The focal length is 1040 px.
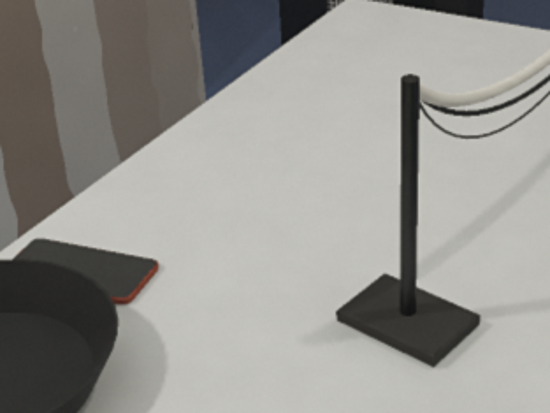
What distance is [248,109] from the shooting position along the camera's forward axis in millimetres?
1303

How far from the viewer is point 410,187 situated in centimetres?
84.1

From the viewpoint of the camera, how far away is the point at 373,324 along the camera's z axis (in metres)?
0.91

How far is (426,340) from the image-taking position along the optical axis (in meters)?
0.88

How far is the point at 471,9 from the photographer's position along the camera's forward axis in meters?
2.34

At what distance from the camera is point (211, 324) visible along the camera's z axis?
945 mm

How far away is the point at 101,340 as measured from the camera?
2.963ft

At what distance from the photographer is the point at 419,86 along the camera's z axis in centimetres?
79.7

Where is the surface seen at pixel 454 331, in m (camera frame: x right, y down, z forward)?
(0.155, 0.108, 0.890)

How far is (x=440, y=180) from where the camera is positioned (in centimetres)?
113.3
